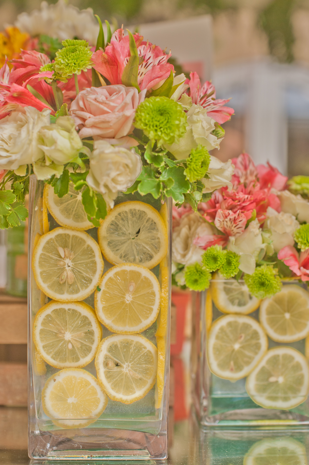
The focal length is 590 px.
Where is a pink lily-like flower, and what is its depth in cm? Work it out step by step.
Pixel: (121, 56)
Opposite edges: (94, 53), (173, 69)
Apparent span = √((173 - 94)² + (69 - 53)²) = 81 px
True span ≈ 6.8 cm
Depth = focal length · true span / apparent span = 590 · 6.8 / 81 = 49.5 cm
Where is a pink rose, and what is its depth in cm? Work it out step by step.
Pixel: (106, 111)
Opposite edges: (74, 120), (143, 101)
Apparent span = √((143 - 74)² + (120 - 101)²) = 72 px
True span ≈ 5.7 cm
Depth = focal length · true span / apparent span = 590 · 5.7 / 72 = 46.7 cm
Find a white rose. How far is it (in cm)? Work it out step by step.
Pixel: (112, 169)
Opposite edges: (106, 203), (117, 146)
Apparent span = √((117 - 106)² + (203 - 146)²) = 58 px
True span ≈ 4.4 cm
Depth = focal length · true span / apparent span = 590 · 4.4 / 58 = 44.8 cm
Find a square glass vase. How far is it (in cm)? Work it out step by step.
Pixel: (116, 417)
Opposite edges: (104, 459), (118, 194)
Apparent span = √((118 - 104)² + (459 - 194)²) = 265 px
True span ≈ 23.5 cm
Depth = focal length · true span / apparent span = 590 · 23.5 / 265 = 52.3 cm
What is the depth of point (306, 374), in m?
0.60
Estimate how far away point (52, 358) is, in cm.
51.9
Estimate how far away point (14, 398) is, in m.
0.64
